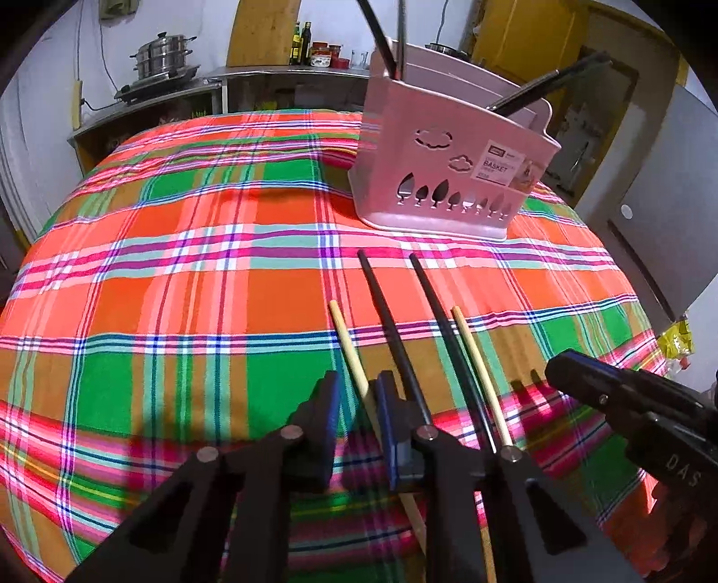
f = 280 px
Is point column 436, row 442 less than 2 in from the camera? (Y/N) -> N
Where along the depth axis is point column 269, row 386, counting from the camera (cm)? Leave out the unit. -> 12
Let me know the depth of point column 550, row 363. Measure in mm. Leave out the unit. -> 118
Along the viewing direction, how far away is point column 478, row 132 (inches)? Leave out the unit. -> 5
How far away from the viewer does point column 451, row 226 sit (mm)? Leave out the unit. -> 208
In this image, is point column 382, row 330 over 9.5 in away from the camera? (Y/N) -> N
